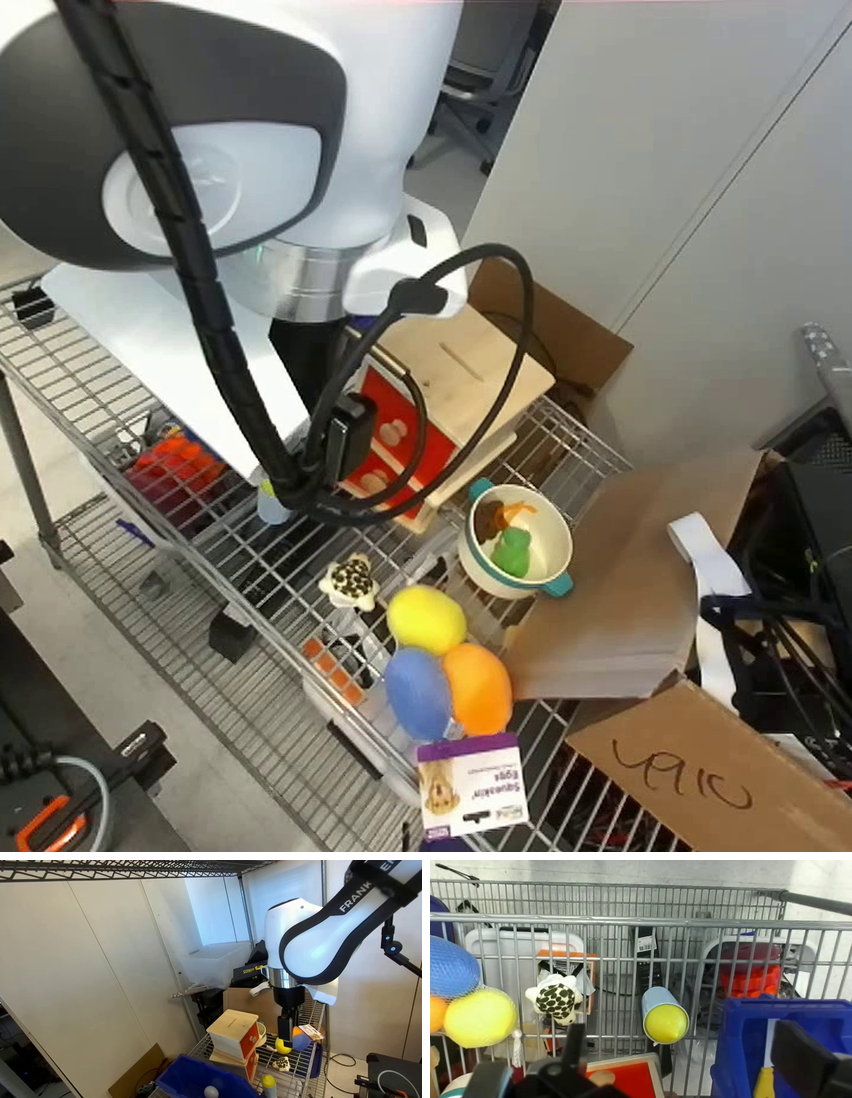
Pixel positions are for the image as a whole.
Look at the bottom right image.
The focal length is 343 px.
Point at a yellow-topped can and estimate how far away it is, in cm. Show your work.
Position in the image: (666, 1017)
Endpoints: (644, 1031), (678, 1002)
Span in pixels = sqrt((678 - 644)^2 + (1031 - 1002)^2) = 45 px
Physical span: about 4.7 cm
Depth = focal length * physical span / span in pixels = 343 * 4.7 / 45 = 35.8 cm
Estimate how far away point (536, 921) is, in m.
0.39
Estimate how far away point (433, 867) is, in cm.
102.2
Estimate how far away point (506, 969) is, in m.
0.83
